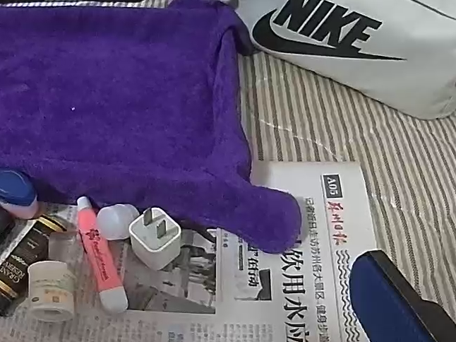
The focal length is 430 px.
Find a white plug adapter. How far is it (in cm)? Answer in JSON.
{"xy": [154, 235], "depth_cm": 26.2}
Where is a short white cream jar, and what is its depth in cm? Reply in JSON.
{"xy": [51, 288], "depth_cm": 23.5}
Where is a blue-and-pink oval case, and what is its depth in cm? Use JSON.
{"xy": [13, 193], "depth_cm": 27.7}
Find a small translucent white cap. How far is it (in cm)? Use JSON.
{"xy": [116, 220], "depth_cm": 27.0}
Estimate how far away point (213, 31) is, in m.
0.408
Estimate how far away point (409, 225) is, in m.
0.290
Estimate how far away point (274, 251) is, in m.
0.274
